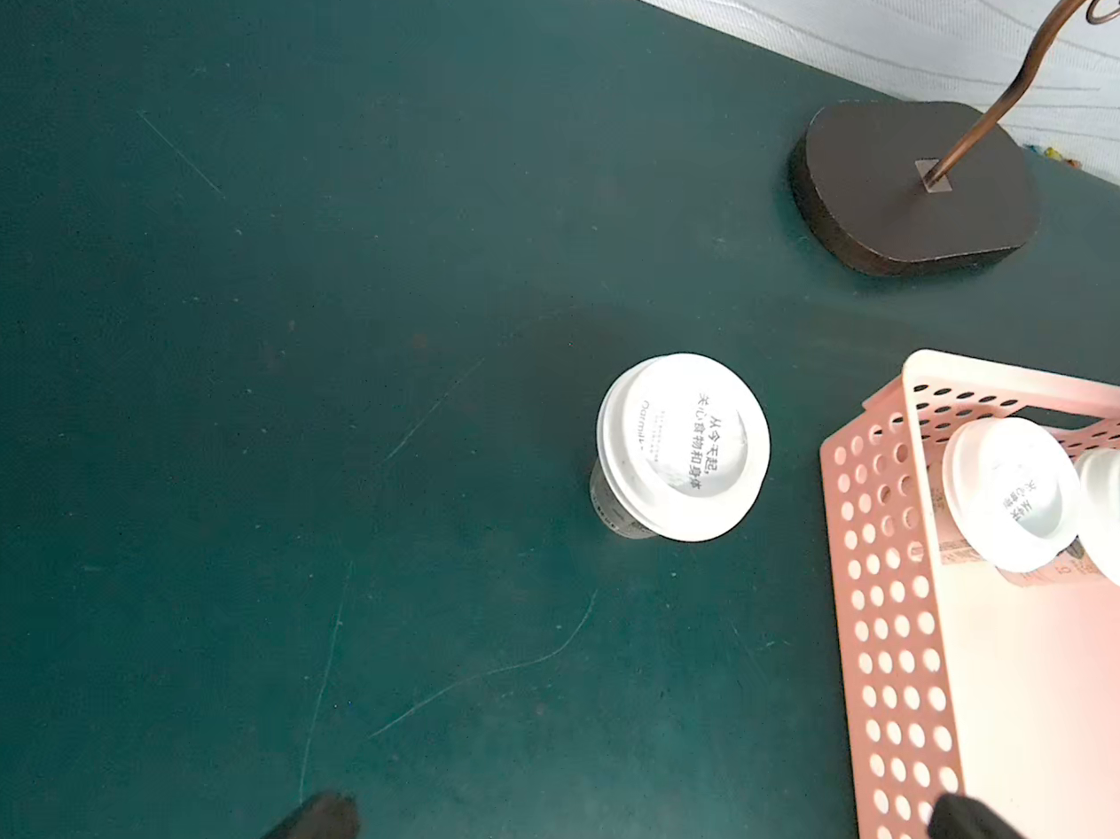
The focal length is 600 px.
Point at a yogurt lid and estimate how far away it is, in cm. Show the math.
Pixel: (681, 424)
Opposite edges: (618, 379), (747, 508)
Size in pixels = √((747 - 618)² + (508 - 379)²) = 182 px
Actual size ≈ 7.1 cm
Distance = focal length · actual size / size in pixels = 600 · 7.1 / 182 = 23.4 cm
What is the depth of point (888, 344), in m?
0.388
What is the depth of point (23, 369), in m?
0.234
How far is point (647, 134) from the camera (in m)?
0.369
